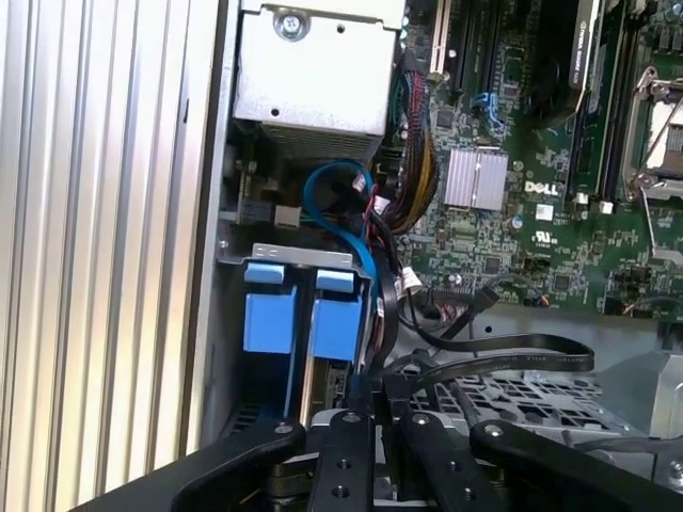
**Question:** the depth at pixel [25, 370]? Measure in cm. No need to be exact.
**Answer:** Roughly 34 centimeters from the viewpoint.

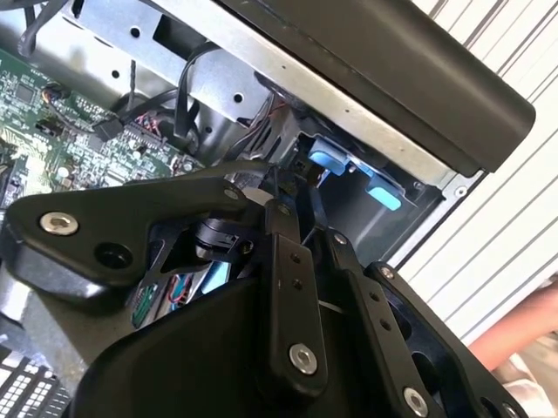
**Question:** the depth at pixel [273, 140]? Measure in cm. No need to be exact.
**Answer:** Roughly 18 centimeters from the viewpoint.

